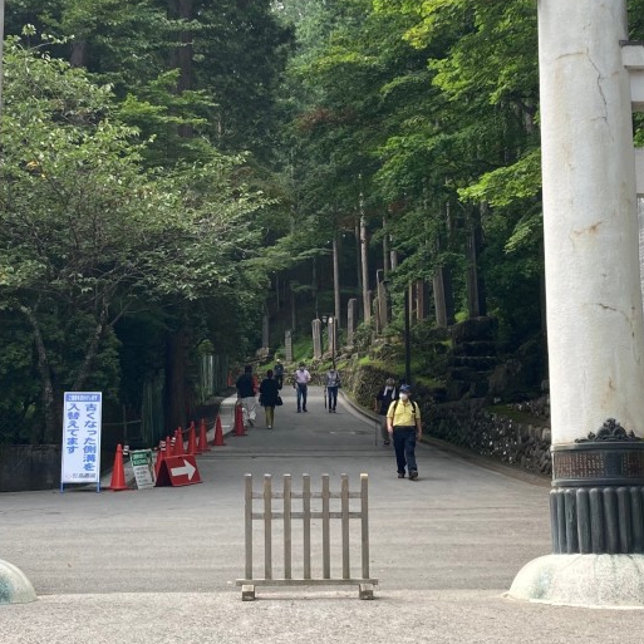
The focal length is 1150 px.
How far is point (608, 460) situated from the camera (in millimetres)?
8892

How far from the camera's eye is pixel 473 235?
33515 millimetres

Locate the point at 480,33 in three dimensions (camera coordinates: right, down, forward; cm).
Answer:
(248, -453, 1801)

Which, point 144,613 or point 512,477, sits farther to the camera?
point 512,477

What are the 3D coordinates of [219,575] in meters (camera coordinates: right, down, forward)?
(-1.00, 2.45, 11.20)

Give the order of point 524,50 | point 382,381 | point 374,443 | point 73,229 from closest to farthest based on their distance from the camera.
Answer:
point 524,50
point 73,229
point 374,443
point 382,381

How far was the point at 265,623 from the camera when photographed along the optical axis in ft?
26.0

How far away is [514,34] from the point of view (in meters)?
16.9

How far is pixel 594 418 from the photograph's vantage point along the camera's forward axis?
8.98 meters

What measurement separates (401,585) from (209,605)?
7.92 ft

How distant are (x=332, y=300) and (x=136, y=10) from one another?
1639 inches

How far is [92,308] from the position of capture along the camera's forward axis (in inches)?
889

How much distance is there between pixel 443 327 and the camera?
4168 cm

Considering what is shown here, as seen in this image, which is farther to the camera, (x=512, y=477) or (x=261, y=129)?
(x=261, y=129)

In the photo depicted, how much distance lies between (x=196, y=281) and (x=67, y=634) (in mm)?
15638

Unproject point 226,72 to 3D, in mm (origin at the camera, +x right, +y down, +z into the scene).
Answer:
(-2599, -6808, 31299)

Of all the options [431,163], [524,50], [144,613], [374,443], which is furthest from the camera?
[374,443]

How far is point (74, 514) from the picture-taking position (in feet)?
56.1

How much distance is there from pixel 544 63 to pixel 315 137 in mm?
21575

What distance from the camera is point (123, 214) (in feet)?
68.9

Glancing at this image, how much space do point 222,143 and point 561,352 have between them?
2473cm

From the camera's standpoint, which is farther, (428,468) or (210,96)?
(210,96)

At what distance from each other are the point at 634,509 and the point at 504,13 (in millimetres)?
10409
